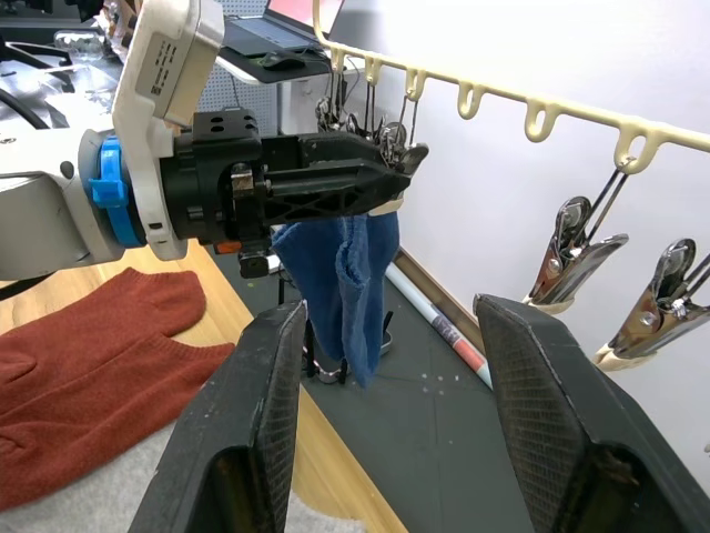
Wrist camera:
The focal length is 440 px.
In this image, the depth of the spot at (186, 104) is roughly 163 millimeters.
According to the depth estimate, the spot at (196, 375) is 334 millimeters from the camera.
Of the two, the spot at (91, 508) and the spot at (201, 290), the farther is the spot at (201, 290).
